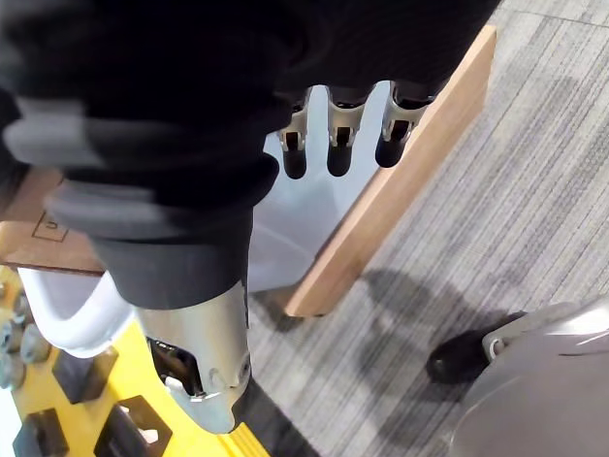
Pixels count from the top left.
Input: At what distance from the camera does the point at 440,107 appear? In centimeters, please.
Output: I'd estimate 44.6 cm.
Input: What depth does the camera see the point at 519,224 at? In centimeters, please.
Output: Roughly 52.9 cm from the viewpoint.
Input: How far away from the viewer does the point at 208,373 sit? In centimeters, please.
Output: Depth: 7.2 cm.
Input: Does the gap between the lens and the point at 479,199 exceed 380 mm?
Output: yes
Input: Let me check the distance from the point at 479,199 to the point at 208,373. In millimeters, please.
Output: About 610 mm.
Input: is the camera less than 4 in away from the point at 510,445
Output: no
